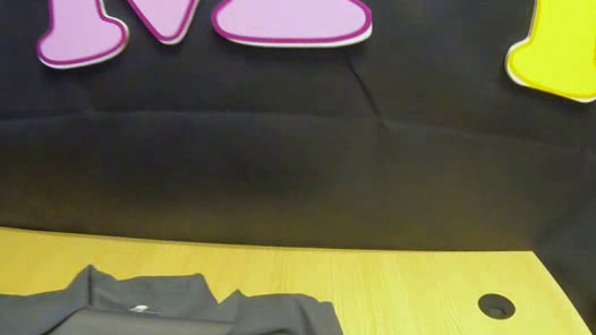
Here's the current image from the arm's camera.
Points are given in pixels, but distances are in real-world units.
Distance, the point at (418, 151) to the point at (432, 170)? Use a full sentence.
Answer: A straight line from the point at (418, 151) to the point at (432, 170) would be 3.7 cm long.
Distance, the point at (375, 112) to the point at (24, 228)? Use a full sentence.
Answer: A straight line from the point at (375, 112) to the point at (24, 228) would be 64.2 cm long.
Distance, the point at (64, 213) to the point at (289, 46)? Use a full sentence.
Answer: A straight line from the point at (64, 213) to the point at (289, 46) would be 46.2 cm long.
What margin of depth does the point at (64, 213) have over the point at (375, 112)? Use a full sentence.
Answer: How much farther the point at (64, 213) is than the point at (375, 112) from the camera: 11.5 cm.
